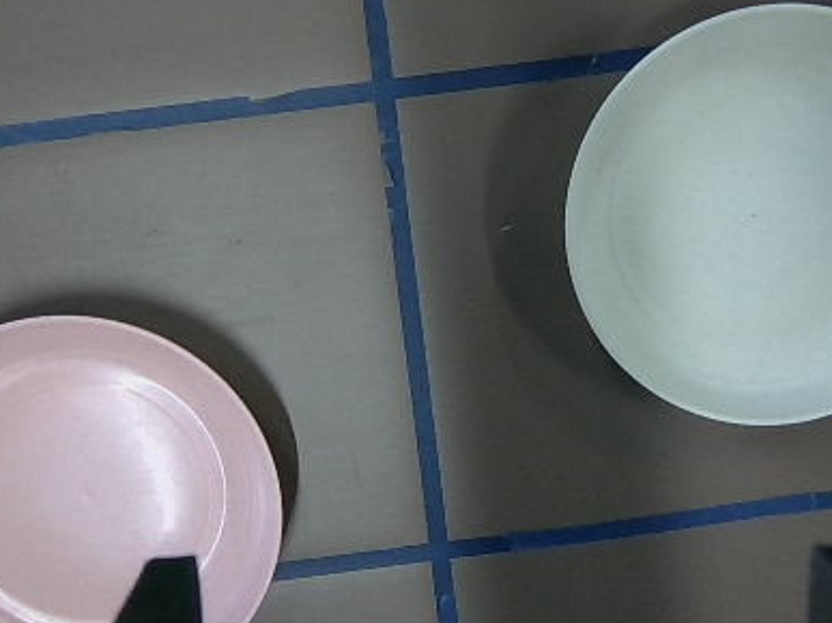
To tow the white plate located at 781,181 closer to the centre of the photo, which side of it should the rope be tied to, right or left?
Left.
Pulling the pink plate located at 63,450 toward the side edge of the photo it's closest to: right or left?
Left.
